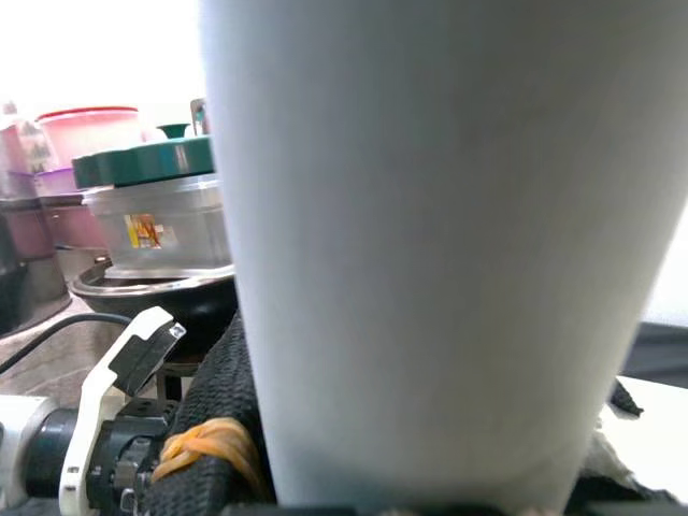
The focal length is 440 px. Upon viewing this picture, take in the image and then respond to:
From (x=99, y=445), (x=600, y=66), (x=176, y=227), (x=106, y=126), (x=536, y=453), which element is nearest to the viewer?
(x=600, y=66)

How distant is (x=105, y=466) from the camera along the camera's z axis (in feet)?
0.787

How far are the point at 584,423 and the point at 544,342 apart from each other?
1.9 cm

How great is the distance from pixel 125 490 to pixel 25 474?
0.062 metres

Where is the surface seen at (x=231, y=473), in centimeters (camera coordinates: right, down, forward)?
(-1.8, 3.6, 7.0)

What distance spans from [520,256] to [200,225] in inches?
19.60

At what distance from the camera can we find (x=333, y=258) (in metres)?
0.049

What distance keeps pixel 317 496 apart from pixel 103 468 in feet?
0.750

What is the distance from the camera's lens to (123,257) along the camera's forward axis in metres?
0.545

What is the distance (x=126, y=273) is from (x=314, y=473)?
56.1 cm

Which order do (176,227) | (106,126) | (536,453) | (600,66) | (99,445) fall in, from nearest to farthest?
1. (600,66)
2. (536,453)
3. (99,445)
4. (176,227)
5. (106,126)

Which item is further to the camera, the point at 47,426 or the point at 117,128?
the point at 117,128

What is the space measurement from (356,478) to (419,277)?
3.4cm

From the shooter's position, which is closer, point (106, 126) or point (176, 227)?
point (176, 227)

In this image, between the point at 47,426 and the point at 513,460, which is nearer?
the point at 513,460

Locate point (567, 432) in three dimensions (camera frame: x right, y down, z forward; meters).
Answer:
(0.030, 0.025, 0.059)

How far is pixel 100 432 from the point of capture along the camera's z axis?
251 millimetres

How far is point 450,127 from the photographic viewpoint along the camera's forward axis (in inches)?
1.63

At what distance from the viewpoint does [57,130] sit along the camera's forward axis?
0.679 m

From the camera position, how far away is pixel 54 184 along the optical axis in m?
0.681

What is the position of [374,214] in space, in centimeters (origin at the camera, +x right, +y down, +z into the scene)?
(0.3, -0.4, 4.6)

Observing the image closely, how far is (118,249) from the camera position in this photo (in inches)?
21.31

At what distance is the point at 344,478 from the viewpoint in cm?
6.3
